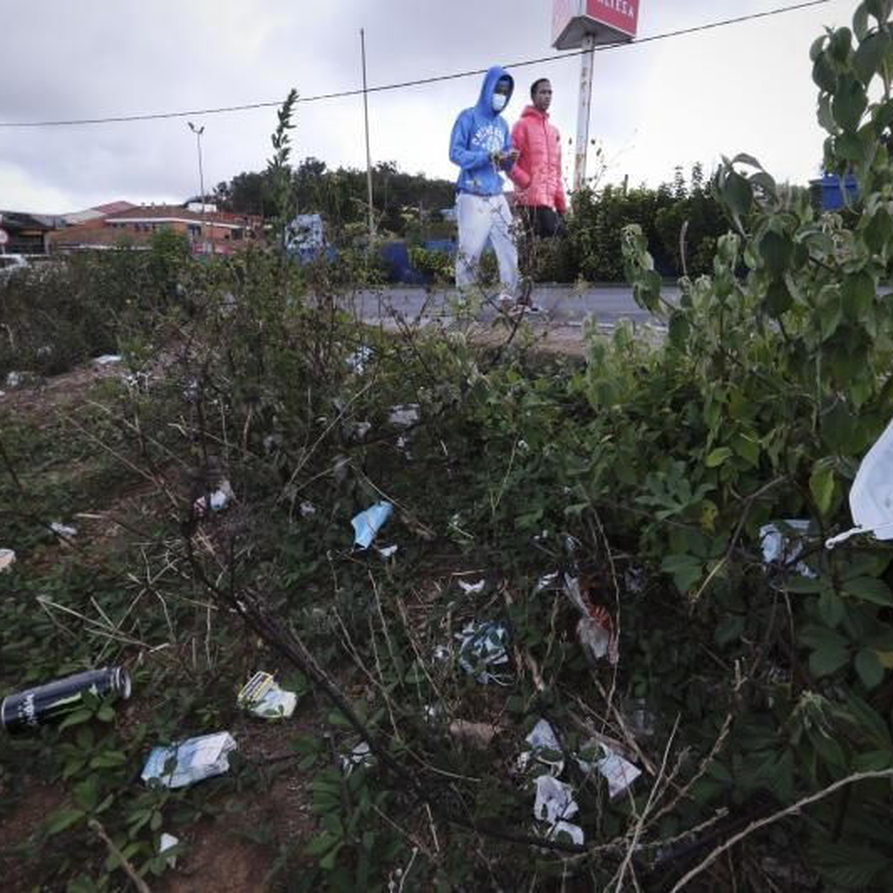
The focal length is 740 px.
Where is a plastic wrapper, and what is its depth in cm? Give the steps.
Pixel: (188, 761)
Edge pixels: (139, 776), (235, 744)
Size in pixels = sqrt((235 - 139)^2 + (776 - 744)^2) = 101 px
Actual size ≈ 13.4 cm
Depth = focal length * actual size / size in pixels = 740 * 13.4 / 101 = 98.2 cm
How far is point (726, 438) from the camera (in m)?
0.889
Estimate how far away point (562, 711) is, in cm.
96.9
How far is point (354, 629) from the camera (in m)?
1.171
